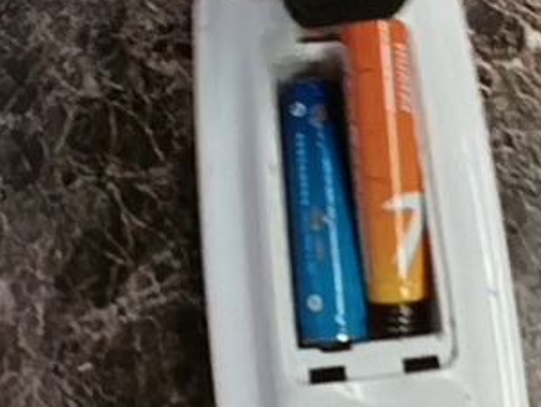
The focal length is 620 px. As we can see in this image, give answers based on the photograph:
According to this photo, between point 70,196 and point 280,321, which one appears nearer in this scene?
point 280,321

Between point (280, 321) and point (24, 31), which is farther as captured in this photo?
point (24, 31)

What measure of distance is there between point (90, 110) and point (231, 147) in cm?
4.0

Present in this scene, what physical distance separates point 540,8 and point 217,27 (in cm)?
7.1

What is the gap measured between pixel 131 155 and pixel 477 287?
0.226ft

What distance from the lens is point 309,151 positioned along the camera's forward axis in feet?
0.308

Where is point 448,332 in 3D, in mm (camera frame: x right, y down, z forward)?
(26, 19, 85)

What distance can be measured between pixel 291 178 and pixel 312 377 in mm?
30

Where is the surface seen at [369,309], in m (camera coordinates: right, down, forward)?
(0.014, 0.015, 0.088)

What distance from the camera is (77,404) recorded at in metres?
0.106

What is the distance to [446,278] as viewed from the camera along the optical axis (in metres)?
0.088

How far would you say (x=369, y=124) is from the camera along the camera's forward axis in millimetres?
89

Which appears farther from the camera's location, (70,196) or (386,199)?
(70,196)

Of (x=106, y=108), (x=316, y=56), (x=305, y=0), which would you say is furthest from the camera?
(x=106, y=108)

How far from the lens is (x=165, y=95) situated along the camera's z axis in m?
0.121

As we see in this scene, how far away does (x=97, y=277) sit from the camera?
112 mm

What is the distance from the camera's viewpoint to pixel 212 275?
0.093 metres

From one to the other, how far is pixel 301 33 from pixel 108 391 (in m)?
0.071

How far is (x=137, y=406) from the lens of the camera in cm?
10.5

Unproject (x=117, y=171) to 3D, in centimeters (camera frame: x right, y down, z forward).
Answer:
(-3.0, -0.6, 11.7)

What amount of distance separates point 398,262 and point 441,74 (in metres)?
0.032

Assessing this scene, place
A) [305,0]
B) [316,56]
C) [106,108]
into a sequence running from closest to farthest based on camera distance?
[305,0]
[316,56]
[106,108]

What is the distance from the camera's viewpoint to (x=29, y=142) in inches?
4.74
